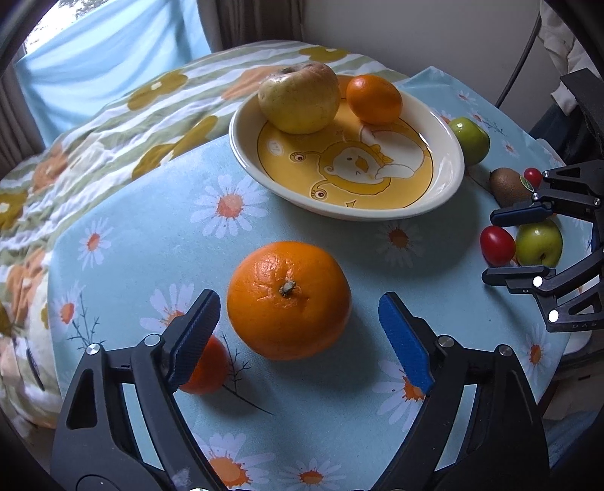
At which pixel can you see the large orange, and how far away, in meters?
[288, 300], 0.089 meters

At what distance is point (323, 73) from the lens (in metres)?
0.15

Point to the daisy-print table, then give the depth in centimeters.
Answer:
(150, 241), 15.5 centimeters

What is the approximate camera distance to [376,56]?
814mm

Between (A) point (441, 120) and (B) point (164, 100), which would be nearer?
(A) point (441, 120)

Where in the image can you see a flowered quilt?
(112, 124)

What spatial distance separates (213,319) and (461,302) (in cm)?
15.7

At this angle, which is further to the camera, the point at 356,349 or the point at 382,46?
the point at 382,46

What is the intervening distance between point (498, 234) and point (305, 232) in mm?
152

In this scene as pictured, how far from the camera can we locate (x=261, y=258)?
10.2 cm

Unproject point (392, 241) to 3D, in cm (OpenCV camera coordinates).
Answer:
(6.4, 0.7, 15.4)

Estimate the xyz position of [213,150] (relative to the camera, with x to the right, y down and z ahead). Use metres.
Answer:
(-0.083, -0.076, 0.202)

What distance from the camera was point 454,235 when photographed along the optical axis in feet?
0.51

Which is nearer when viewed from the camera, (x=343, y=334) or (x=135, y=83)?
(x=343, y=334)

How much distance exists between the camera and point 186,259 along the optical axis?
14.8cm

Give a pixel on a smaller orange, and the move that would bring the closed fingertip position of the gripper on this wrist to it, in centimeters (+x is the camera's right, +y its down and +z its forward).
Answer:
(206,368), offset (-4.6, 3.2, -3.8)

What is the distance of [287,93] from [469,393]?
0.826 ft

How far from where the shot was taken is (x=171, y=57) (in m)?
0.89

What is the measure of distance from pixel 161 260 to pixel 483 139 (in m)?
0.30

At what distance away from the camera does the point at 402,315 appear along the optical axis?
85 millimetres

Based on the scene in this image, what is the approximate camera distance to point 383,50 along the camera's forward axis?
2.504 feet
